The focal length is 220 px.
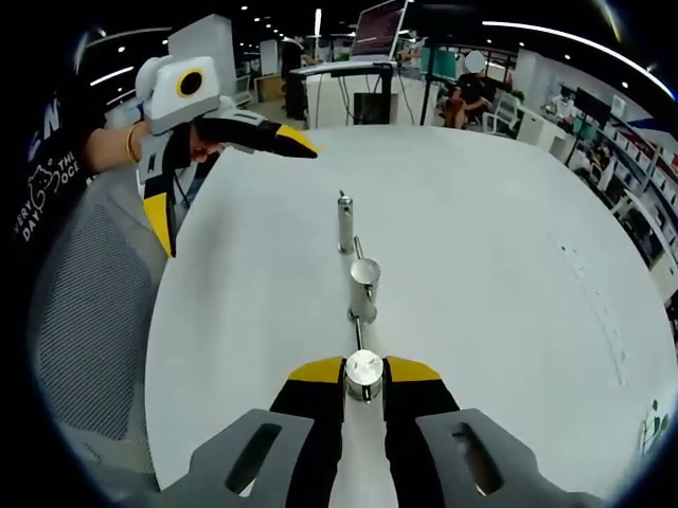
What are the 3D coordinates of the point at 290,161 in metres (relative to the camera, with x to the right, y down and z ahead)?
(-0.115, -0.176, 0.372)

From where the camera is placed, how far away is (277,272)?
21.7 cm

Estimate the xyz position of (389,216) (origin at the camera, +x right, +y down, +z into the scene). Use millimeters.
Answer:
(44, -51, 273)

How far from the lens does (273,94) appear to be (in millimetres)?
3494

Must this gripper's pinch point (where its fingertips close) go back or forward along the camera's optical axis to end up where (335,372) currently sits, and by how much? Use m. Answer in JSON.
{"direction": "back", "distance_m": 0.032}

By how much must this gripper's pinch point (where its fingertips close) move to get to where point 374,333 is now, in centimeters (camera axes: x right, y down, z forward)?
(1.3, 0.2, 5.3)

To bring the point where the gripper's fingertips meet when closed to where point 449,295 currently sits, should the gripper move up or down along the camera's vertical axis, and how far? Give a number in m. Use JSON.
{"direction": "up", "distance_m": 0.025}

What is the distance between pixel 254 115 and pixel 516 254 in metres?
0.35

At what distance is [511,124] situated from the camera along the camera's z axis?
2335 millimetres

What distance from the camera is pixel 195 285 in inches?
7.99

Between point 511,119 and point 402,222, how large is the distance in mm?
3696

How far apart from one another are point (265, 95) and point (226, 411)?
204.91 inches

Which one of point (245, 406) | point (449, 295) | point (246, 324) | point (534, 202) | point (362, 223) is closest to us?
point (245, 406)

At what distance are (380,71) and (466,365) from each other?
2.648 feet

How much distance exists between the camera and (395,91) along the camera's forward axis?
1.55 metres

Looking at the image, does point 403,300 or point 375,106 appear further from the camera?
point 375,106

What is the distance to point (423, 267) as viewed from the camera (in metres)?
0.22

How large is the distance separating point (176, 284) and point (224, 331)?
3.98 inches

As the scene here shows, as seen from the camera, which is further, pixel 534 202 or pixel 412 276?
pixel 534 202

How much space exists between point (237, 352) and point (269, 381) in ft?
0.13

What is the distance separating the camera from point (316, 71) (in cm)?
39.5

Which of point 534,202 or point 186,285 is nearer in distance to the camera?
point 186,285

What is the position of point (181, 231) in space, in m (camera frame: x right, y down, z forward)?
(-0.255, -0.039, 0.259)

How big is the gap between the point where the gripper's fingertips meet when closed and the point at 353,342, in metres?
0.05

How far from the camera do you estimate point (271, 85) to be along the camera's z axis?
10.885 feet

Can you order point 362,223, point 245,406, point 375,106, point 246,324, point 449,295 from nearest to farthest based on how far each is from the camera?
point 245,406 → point 246,324 → point 449,295 → point 362,223 → point 375,106

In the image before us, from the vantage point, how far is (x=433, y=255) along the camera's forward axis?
0.23m
